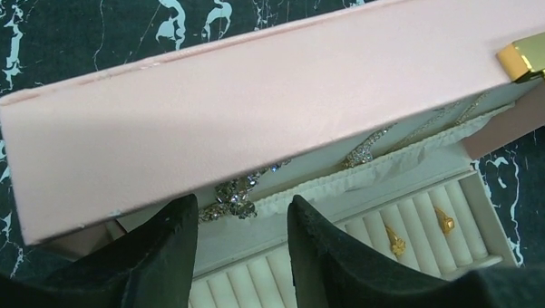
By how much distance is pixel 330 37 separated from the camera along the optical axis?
0.10 meters

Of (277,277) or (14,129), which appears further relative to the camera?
(277,277)

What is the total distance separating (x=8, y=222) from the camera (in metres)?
0.26

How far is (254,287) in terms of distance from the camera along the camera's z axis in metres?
0.24

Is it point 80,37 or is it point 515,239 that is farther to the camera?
point 515,239

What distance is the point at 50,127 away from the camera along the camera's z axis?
84 millimetres

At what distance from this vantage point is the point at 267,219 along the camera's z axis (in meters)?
0.24

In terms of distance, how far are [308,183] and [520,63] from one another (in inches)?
4.67

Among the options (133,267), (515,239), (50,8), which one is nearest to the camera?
(133,267)

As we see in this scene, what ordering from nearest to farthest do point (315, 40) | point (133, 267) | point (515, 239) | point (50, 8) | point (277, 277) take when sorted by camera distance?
point (133, 267), point (315, 40), point (277, 277), point (50, 8), point (515, 239)

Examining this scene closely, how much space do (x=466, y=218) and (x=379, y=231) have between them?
0.07m

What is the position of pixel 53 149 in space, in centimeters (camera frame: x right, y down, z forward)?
(-4.8, -0.1, 8.3)

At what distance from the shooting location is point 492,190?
37.7 cm

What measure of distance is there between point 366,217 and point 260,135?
7.40 inches

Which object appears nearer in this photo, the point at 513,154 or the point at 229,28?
the point at 229,28

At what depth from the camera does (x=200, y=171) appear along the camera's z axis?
8.9 centimetres

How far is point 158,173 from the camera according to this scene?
8.6 centimetres

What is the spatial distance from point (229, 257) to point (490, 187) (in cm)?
27.0

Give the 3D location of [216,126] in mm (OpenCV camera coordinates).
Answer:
(-13, -6, 91)

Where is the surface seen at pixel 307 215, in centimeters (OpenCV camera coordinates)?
(1.0, 1.8, 11.7)

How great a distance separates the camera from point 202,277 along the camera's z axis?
0.23m

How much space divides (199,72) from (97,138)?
0.03m

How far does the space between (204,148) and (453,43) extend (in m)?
0.07
